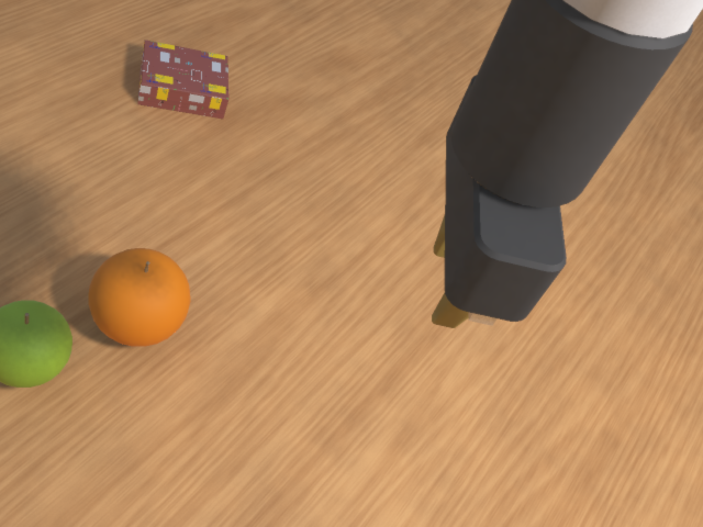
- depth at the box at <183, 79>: 0.734 metres
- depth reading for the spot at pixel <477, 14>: 1.038 metres
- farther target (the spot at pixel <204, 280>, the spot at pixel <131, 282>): The spot at pixel <204, 280>
